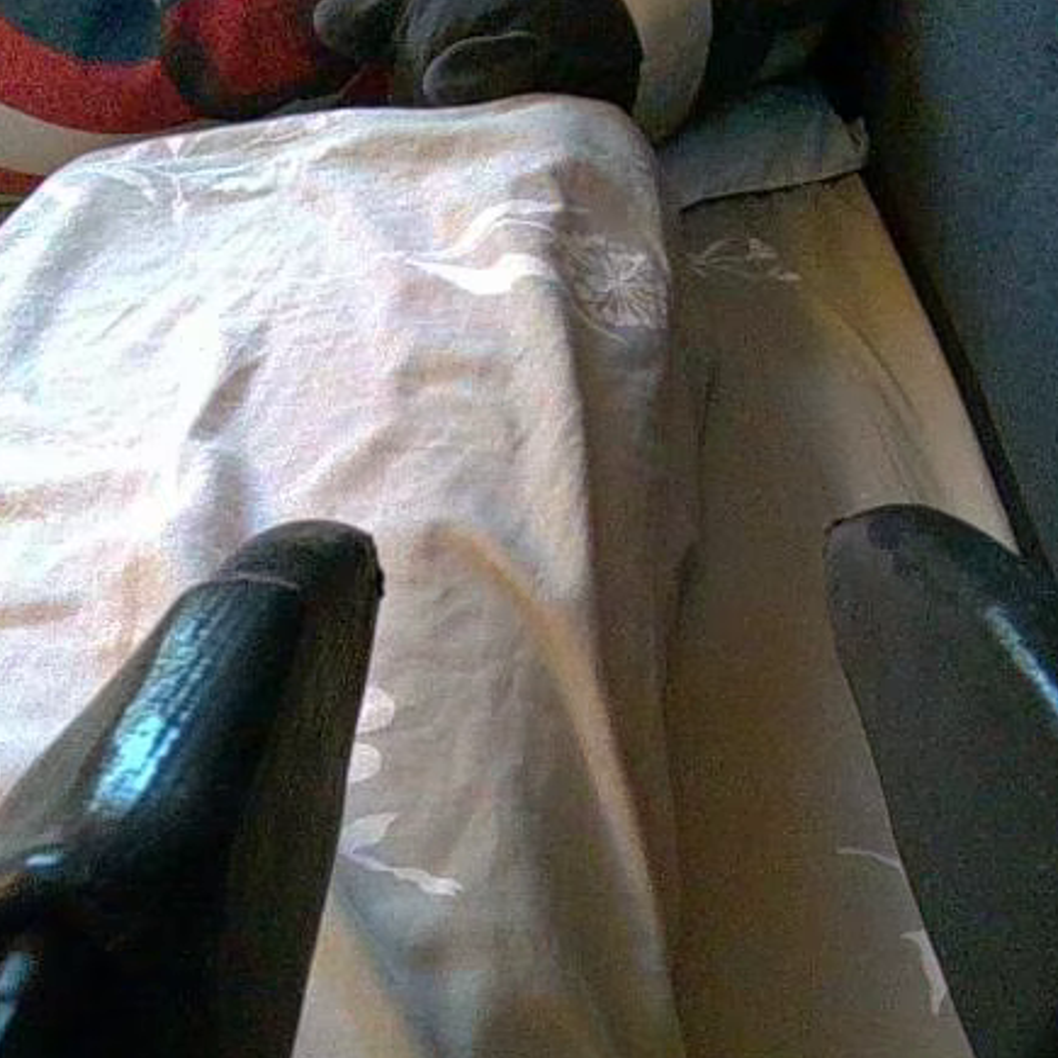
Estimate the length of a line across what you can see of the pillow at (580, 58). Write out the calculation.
Physical size ≈ 29.6 cm
Endpoints: (353, 58), (803, 58)
Apparent size = 803 - 353 = 450 px
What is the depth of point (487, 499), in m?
0.317
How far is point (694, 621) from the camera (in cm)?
43.5
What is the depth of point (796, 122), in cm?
66.1
